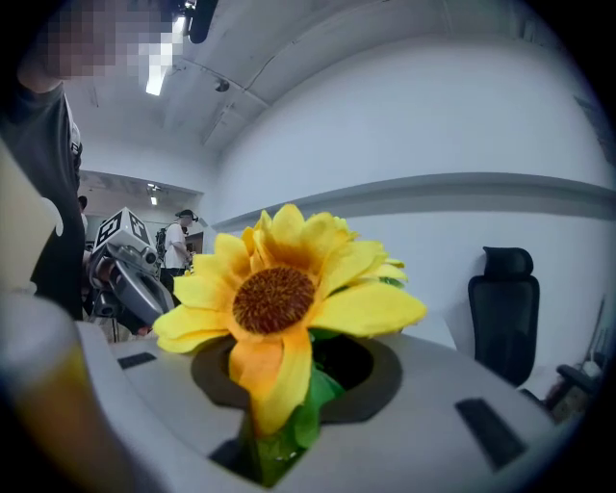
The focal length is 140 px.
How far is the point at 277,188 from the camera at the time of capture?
1272mm

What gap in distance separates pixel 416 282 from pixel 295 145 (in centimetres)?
139.4

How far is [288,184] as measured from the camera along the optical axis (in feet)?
3.88

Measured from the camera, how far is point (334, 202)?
1.06 metres

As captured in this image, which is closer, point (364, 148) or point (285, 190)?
point (364, 148)

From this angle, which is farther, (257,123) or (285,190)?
(257,123)

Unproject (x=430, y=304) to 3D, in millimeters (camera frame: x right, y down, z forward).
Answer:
(712, 325, 622)

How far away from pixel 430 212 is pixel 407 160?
1.030 ft

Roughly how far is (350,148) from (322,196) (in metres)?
0.38

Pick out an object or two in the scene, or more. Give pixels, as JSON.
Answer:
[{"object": "green stem", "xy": [280, 434]}]

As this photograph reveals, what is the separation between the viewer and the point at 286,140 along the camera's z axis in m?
1.25

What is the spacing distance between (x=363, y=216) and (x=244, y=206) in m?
1.33

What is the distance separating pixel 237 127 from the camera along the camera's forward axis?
6.403 feet

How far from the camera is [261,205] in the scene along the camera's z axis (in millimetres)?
1415

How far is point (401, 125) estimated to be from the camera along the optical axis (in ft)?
2.02

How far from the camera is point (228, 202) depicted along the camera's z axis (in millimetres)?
1987

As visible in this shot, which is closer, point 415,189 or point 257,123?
point 415,189

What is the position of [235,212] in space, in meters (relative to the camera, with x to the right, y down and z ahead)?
(-0.883, -0.448, 1.804)
